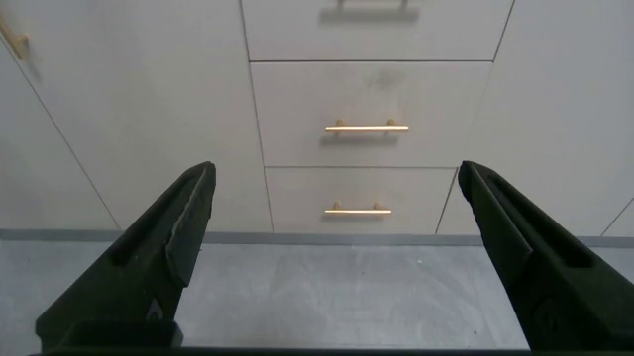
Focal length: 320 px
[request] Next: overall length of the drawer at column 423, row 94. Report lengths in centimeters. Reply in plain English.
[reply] Taking its longest dimension, the drawer at column 423, row 94 measures about 40.8 cm.
